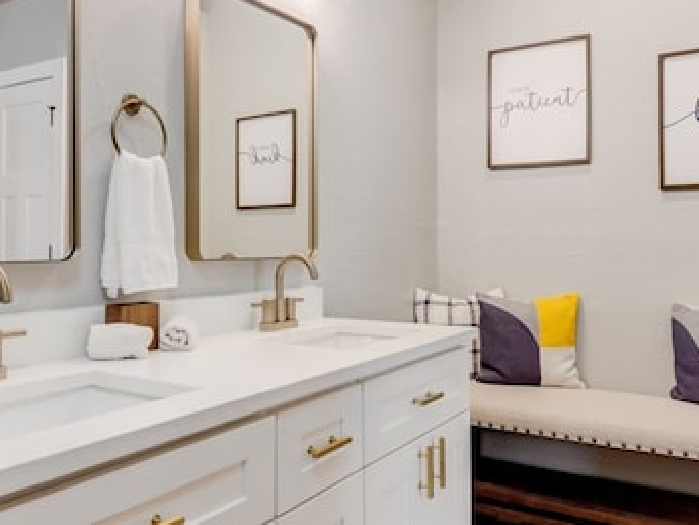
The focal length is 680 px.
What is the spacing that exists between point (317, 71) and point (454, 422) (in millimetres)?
1229

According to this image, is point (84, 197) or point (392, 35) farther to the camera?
point (392, 35)

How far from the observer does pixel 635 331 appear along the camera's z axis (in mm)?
2795

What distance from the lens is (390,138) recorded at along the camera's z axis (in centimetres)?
280

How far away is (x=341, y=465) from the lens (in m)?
1.38

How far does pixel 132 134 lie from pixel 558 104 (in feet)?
6.46

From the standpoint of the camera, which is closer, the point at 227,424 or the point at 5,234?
the point at 227,424

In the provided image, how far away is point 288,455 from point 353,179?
148 cm

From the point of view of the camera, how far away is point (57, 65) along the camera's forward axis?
1.41 m

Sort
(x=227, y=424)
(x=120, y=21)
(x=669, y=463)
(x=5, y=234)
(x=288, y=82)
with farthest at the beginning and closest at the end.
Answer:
(x=669, y=463), (x=288, y=82), (x=120, y=21), (x=5, y=234), (x=227, y=424)

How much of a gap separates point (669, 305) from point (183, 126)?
2030 mm

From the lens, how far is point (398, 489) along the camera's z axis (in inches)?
62.9

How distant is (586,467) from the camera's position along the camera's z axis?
2906mm

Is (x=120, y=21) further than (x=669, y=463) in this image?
No

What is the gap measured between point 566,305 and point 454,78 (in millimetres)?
1154

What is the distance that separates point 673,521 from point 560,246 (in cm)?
113

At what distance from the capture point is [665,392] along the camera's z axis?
2.73 metres

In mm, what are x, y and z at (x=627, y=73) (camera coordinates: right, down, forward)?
(1128, -771, 2789)

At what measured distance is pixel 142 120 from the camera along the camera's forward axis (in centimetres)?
164

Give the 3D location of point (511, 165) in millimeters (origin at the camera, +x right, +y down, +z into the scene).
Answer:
(716, -434, 3024)

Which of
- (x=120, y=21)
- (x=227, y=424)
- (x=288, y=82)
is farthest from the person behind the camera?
(x=288, y=82)

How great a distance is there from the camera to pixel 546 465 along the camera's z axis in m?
2.99

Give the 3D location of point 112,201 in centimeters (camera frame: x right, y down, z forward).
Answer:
(-55, -14, 154)
